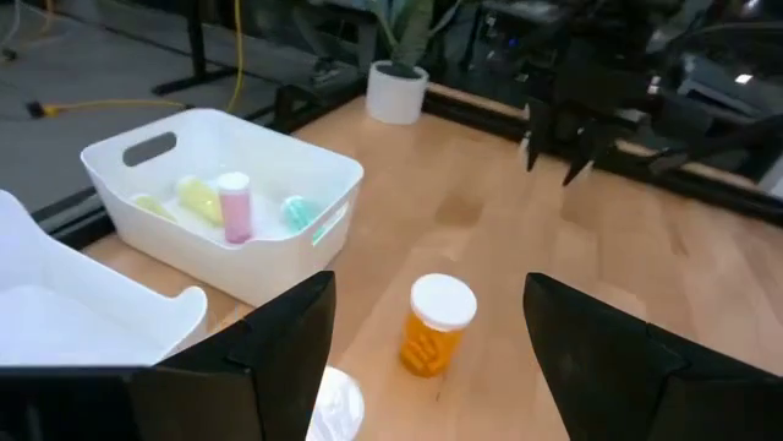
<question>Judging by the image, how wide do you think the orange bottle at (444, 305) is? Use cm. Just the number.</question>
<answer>3.6</answer>
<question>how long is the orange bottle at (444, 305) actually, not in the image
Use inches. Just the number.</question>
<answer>3.0</answer>
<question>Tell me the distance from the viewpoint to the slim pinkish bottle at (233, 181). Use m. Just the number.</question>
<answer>0.326</answer>
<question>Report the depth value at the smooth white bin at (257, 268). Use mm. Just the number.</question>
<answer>280</answer>
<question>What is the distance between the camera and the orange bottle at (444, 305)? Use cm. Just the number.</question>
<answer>25.7</answer>
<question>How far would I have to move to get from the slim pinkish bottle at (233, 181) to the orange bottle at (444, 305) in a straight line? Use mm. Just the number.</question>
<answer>200</answer>
